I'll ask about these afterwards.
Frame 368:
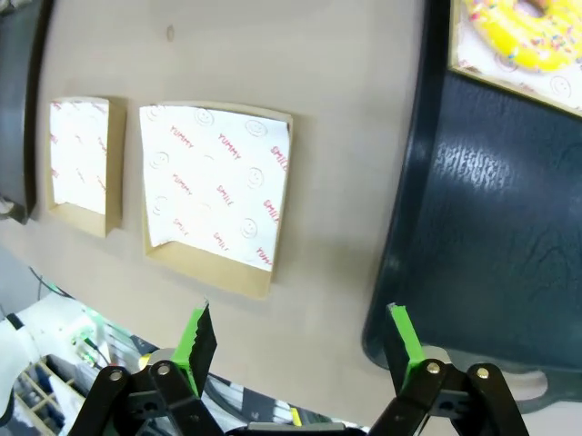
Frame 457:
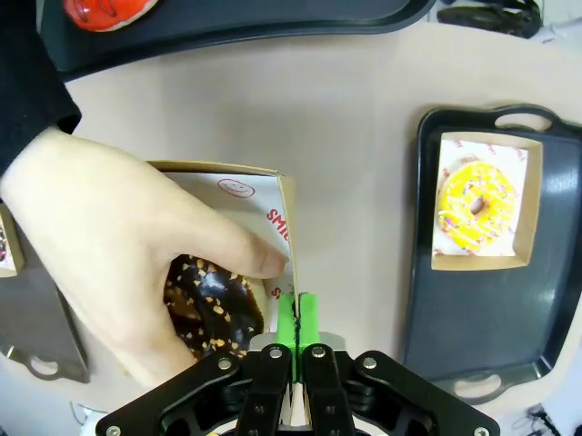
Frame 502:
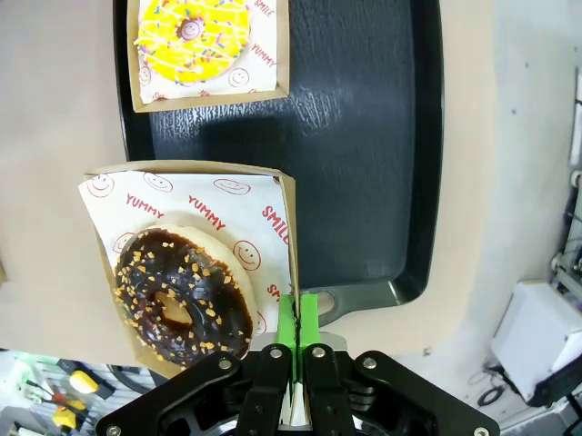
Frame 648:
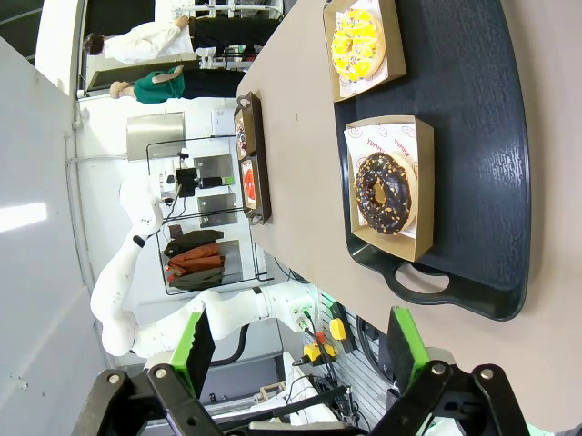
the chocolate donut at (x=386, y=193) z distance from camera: 346 mm.
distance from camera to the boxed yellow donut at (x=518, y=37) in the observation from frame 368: 140 mm.
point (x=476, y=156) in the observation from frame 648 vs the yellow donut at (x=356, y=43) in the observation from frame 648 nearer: Point (x=476, y=156) in the observation from frame 648.
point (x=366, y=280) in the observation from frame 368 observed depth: 254 mm.
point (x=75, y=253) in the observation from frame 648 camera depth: 3435 mm.
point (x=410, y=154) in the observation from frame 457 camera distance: 333 mm.
